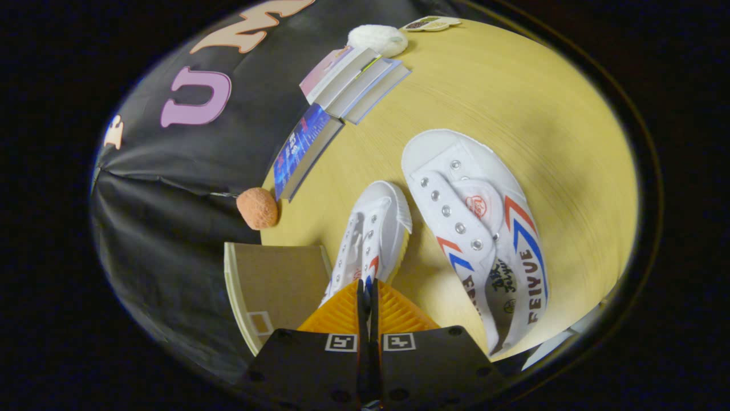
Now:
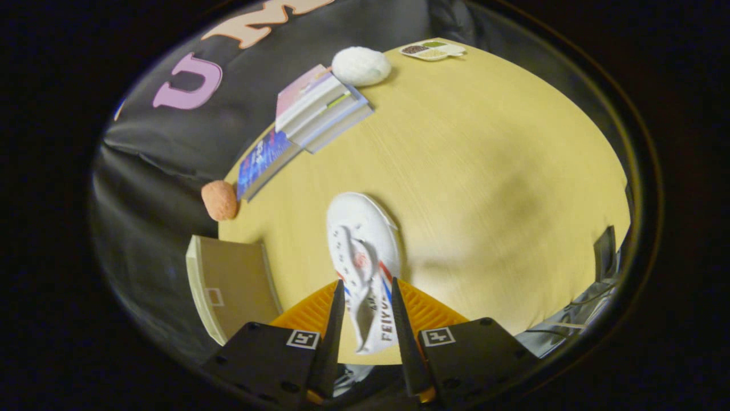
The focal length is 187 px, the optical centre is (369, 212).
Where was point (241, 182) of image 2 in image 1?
[278, 181]
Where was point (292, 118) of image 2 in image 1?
[326, 87]
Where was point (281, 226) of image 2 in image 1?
[336, 212]
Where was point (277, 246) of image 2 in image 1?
[335, 242]
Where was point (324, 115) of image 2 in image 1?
[360, 79]
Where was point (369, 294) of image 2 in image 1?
[502, 262]
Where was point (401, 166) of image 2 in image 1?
[471, 106]
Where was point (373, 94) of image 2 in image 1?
[401, 61]
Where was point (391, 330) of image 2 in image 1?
[537, 307]
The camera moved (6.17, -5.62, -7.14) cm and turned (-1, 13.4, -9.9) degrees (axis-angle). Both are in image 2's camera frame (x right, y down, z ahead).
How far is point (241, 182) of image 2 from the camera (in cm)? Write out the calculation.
In image 1: (278, 181)
Lens distortion: too large to triangulate
Depth by eye ≈ 46.4 cm
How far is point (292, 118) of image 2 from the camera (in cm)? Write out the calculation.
In image 1: (326, 87)
Lens distortion: too large to triangulate
Depth by eye ≈ 29.2 cm
